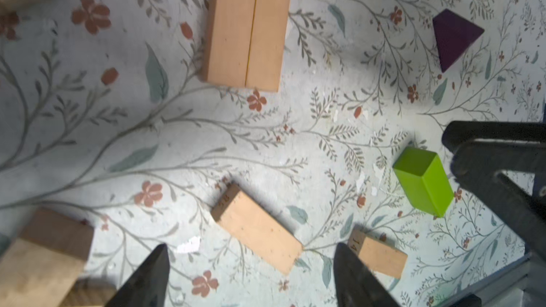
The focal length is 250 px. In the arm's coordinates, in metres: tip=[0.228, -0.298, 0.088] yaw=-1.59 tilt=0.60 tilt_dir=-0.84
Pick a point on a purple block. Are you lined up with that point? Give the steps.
Purple block: pixel (456, 41)
Spot straight below the gripper: (196, 193)
Error right in the image: about 0.259 m
Error up in the image: about 0.112 m
Image right, in the arm's axes = (cos(yaw), sin(yaw)) = (cos(-1.59), sin(-1.59)) = (-0.019, -1.000)
Image up, in the arm's axes = (-sin(yaw), cos(yaw)) = (1.000, -0.019)
Move = error right * image right + error up * image up = 0.259 * (-0.019, -1.000) + 0.112 * (1.000, -0.019) = (0.107, -0.261) m
Target = tip + move = (0.228, -0.298) + (0.107, -0.261) = (0.335, -0.559) m
Length of the move = sqrt(0.107^2 + (-0.261)^2) = 0.282 m
Lined up (within 0.02 m)? 0.282 >= 0.02, so no
